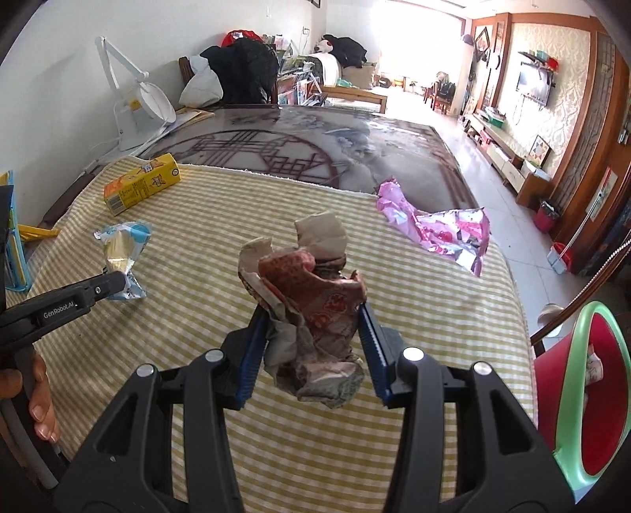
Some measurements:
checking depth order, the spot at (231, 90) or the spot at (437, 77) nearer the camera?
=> spot at (231, 90)
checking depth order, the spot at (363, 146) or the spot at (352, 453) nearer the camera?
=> spot at (352, 453)
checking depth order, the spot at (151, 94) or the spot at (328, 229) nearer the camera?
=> spot at (328, 229)
